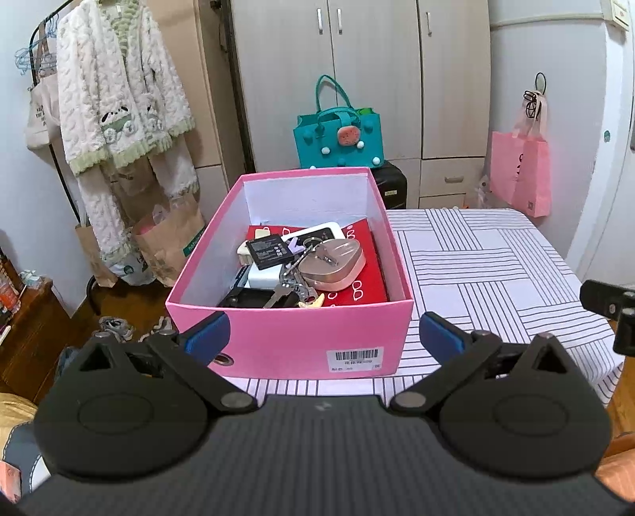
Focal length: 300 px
Am I right that the robe at (119, 111) is closer to the camera than the striped table at (496, 270), or not?
Answer: No.
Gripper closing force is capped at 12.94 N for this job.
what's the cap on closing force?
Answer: The closing force is capped at 12.94 N.
Depth reading at the pink box at (290, 337), in metres? Just the number.
Answer: 0.237
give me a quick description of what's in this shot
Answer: A black gripper faces an open pink box of small items on a patterned table, with clothes on a rack, cabinets and hanging bags in the room behind.
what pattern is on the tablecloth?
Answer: It's white with blocks of dark parallel lines running in different directions.
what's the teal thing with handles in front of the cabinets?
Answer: It's a teal handbag.
Distance from camera to the white charger at (260, 278): does it exceed 0.6m?
Answer: No.
How far is the black battery at (270, 250) from me, looking through this camera, in metres? Just the number.
Answer: 0.395
